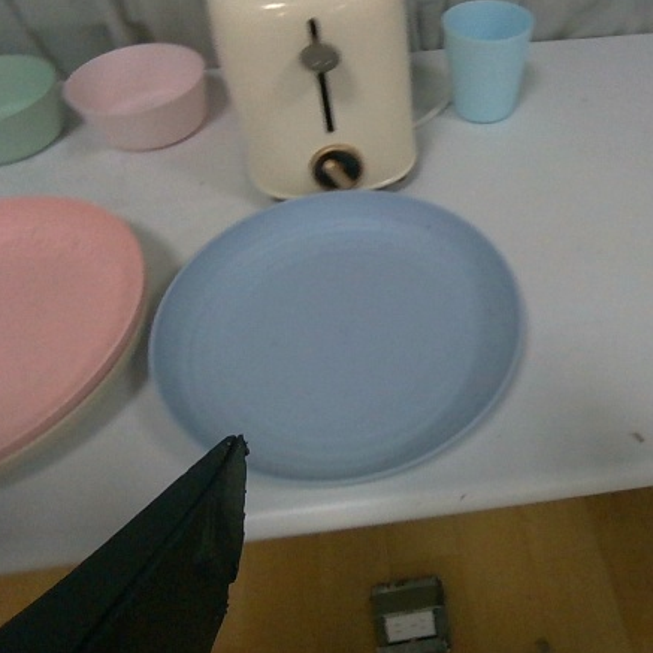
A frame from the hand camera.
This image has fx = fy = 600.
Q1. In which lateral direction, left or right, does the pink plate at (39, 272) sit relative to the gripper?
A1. left

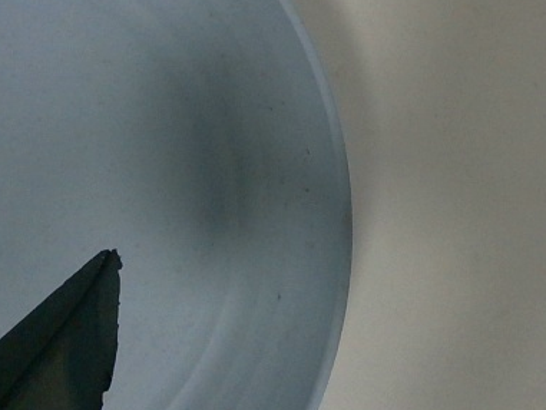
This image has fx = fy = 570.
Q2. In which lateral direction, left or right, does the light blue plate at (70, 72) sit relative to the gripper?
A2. left

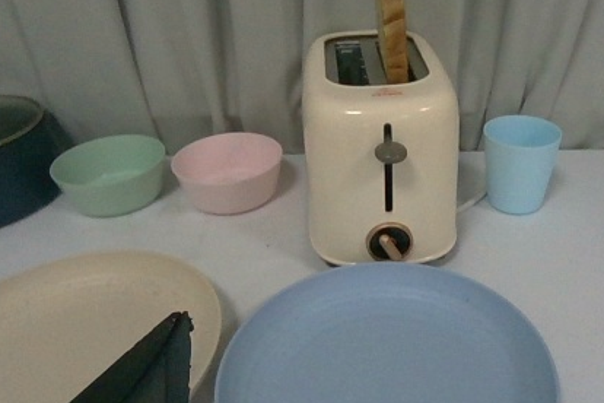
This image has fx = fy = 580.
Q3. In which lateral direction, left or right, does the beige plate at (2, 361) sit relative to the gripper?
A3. left

